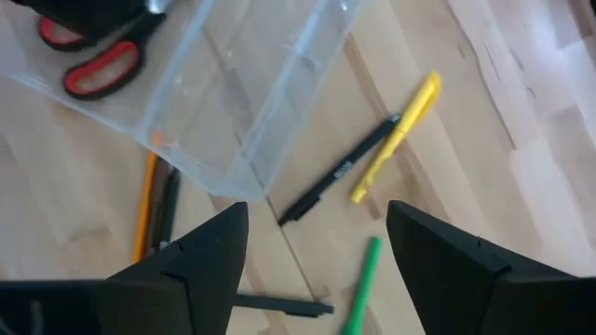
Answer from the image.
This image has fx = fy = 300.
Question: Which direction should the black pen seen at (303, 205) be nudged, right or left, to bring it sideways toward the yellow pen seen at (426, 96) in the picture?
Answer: right

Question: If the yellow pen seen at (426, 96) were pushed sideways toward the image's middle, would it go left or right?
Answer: left

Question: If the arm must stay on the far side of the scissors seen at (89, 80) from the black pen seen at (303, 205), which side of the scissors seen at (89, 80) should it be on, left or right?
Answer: left

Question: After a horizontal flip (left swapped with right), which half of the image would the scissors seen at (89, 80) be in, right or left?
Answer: right

